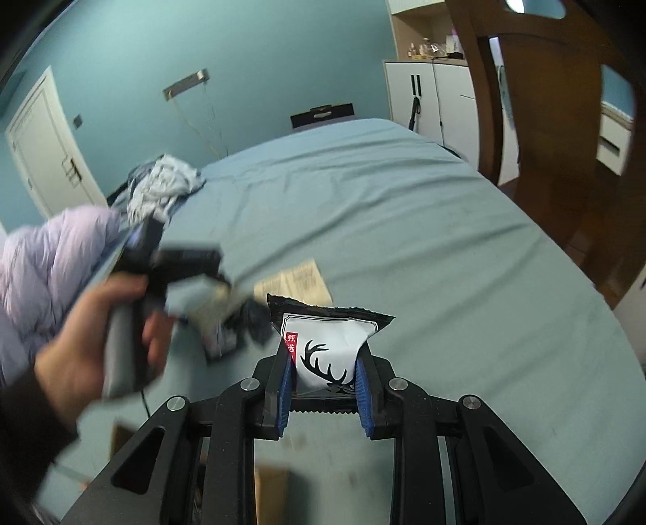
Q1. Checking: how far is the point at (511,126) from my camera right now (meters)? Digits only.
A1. 0.649

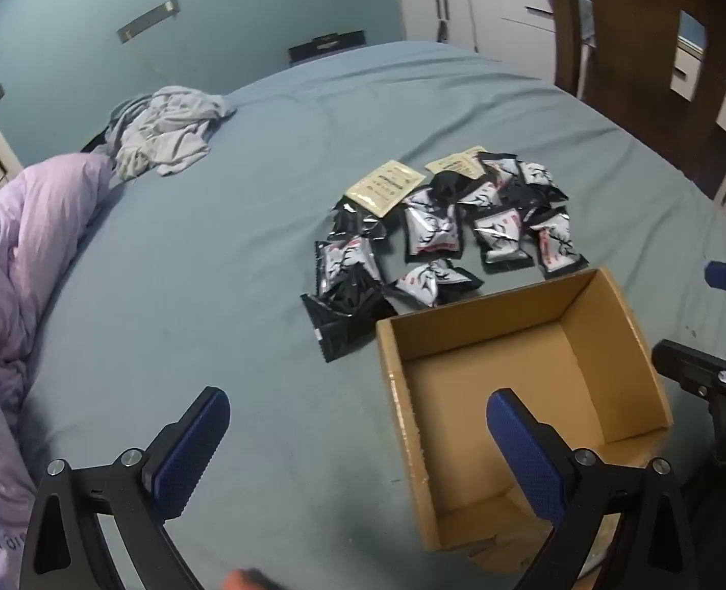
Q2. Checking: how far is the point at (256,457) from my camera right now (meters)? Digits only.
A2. 0.210

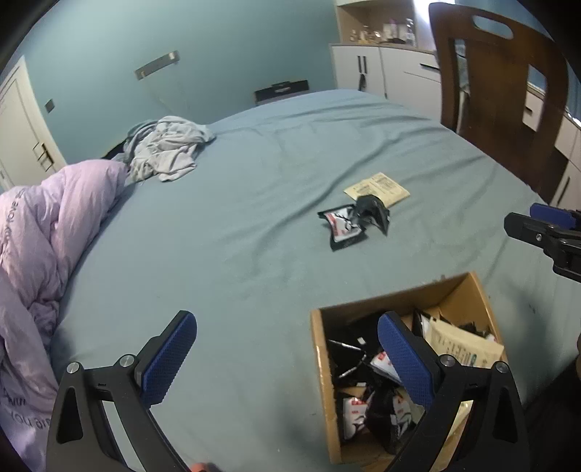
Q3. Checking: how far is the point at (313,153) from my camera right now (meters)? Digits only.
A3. 0.460

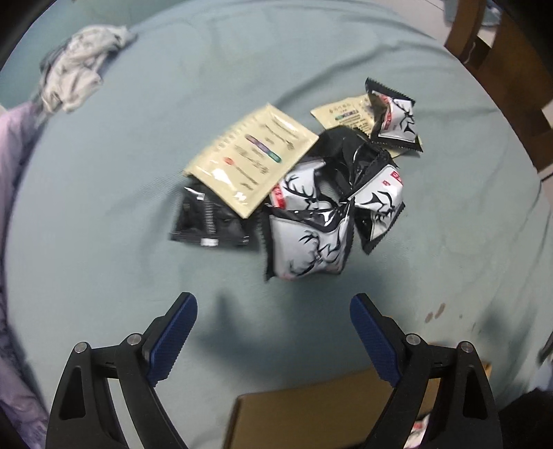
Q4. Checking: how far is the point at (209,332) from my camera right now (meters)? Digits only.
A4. 0.139

